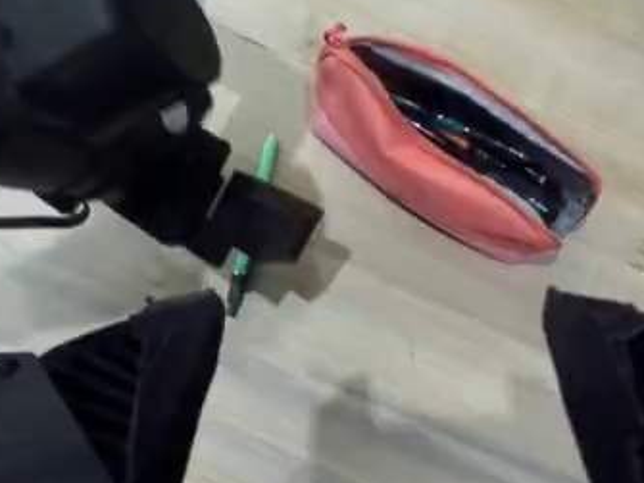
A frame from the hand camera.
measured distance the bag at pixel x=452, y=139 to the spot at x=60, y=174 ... 0.276 m
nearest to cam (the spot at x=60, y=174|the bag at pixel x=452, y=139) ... The spot at x=60, y=174
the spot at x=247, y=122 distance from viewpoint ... 0.575 m
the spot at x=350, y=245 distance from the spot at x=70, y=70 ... 0.307 m
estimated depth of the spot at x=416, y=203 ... 0.514 m
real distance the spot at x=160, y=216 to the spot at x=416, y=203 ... 0.200 m
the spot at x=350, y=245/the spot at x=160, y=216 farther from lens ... The spot at x=350, y=245
